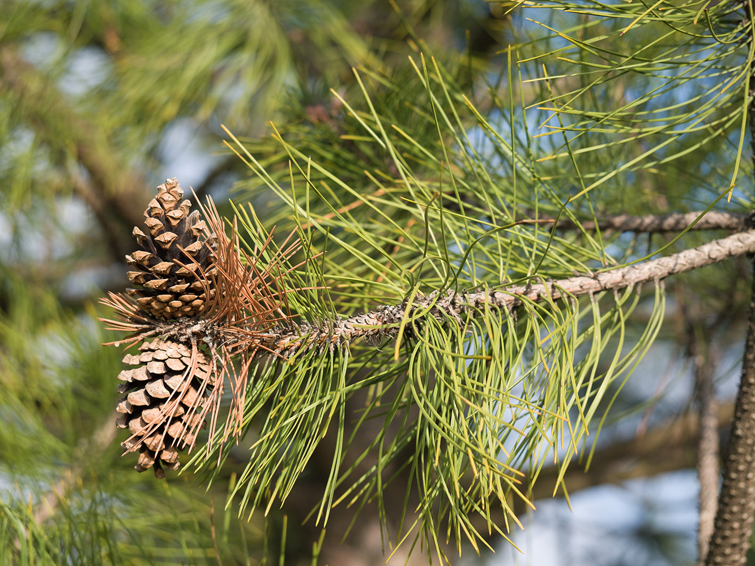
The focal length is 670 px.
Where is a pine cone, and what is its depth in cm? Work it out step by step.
Pixel: (173, 258)
Edge pixels: (170, 180), (174, 317)
Span in the image = √((174 - 170)² + (317 - 180)²) = 137 px
Actual span ≈ 6.3 cm
Distance from the camera = focal length · actual span / span in the image = 670 · 6.3 / 137 = 30.8 cm
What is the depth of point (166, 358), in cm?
30.3
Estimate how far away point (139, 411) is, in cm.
30.3
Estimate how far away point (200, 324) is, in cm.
31.8
